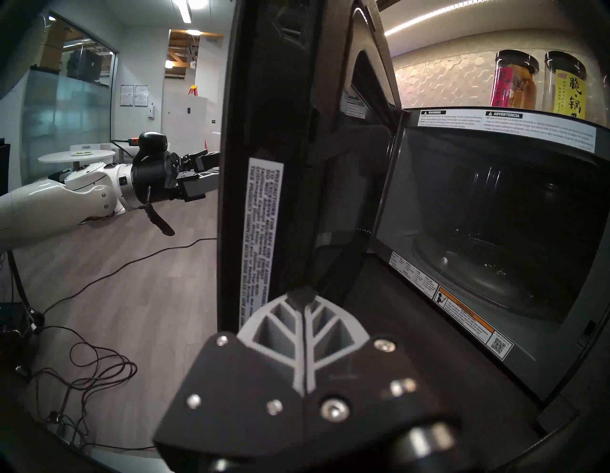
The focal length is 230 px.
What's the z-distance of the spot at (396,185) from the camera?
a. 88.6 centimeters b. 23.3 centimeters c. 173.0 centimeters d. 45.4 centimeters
d. 45.4 centimeters
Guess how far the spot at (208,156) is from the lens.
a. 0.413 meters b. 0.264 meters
a. 0.413 meters
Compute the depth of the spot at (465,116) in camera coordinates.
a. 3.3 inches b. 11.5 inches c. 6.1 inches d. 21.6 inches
b. 11.5 inches
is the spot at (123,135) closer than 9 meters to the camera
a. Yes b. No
a. Yes
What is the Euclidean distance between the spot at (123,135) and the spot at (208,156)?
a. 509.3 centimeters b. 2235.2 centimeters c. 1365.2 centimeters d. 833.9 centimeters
a. 509.3 centimeters
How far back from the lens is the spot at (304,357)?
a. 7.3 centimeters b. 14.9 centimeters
a. 7.3 centimeters
